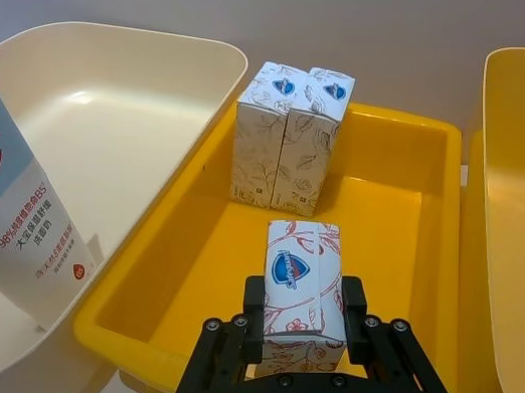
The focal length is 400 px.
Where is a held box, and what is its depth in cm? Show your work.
Pixel: (301, 257)
Endpoints: (264, 296), (342, 303)
Span in pixels = sqrt((342 - 264)^2 + (303 - 296)^2) = 78 px
Real span: about 3.2 cm
Depth = focal length * real span / span in pixels = 400 * 3.2 / 78 = 16.4 cm
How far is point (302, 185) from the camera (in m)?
0.30
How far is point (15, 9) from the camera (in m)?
0.44
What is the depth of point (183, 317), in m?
0.27
